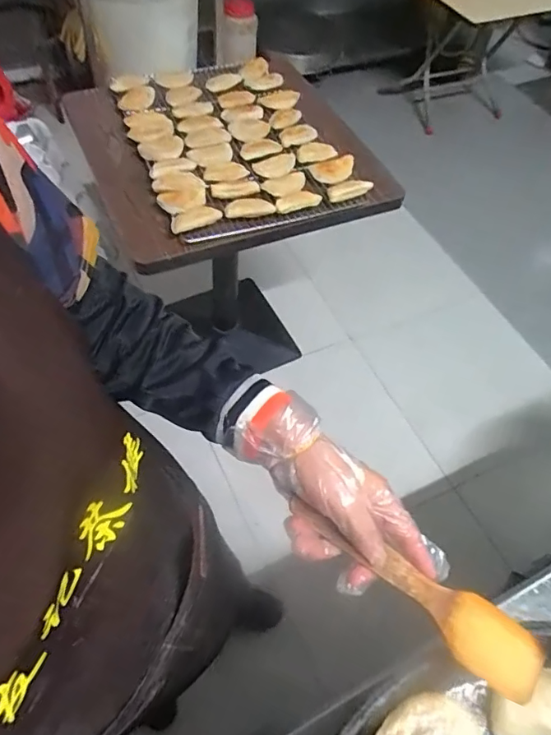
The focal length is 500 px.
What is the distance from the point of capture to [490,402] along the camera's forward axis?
1774 mm

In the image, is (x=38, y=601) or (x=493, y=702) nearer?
(x=38, y=601)

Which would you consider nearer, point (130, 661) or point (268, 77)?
point (130, 661)

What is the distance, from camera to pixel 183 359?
397 millimetres

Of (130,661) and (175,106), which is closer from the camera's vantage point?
(130,661)

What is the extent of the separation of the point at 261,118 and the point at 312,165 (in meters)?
0.208

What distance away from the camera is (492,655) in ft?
1.275

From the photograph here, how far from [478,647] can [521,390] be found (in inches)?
61.12

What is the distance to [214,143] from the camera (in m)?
1.064

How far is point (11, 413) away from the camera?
0.756 feet

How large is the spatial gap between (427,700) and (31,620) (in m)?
0.358

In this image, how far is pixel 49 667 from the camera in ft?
0.935

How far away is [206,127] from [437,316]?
45.61 inches

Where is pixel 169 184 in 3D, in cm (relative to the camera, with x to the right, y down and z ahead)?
(-20.6, -35.5, 96.5)

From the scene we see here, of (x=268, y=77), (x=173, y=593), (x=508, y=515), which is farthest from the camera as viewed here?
(x=508, y=515)

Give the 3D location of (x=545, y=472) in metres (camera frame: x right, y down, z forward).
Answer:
(0.793, 0.308, 1.461)

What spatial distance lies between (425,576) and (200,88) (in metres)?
1.190

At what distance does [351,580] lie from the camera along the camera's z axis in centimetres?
38.5

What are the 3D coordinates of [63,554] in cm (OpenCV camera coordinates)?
(-11.5, 10.1, 27.0)

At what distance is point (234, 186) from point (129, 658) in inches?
33.57

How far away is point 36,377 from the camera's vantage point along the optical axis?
0.244m

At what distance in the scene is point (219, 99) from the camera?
3.855ft

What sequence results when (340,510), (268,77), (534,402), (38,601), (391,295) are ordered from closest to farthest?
(38,601) < (340,510) < (268,77) < (534,402) < (391,295)
